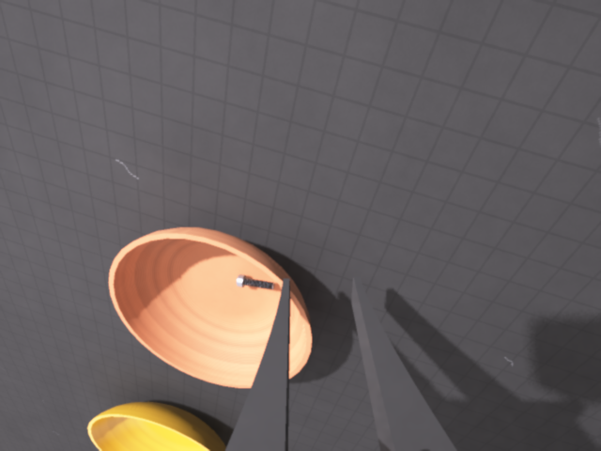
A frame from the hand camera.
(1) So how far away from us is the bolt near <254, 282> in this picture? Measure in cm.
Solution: roughly 21.0 cm
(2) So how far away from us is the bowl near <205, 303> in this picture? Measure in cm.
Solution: roughly 24.2 cm
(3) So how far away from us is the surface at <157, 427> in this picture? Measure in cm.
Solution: roughly 37.2 cm
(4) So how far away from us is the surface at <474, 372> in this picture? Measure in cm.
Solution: roughly 22.5 cm
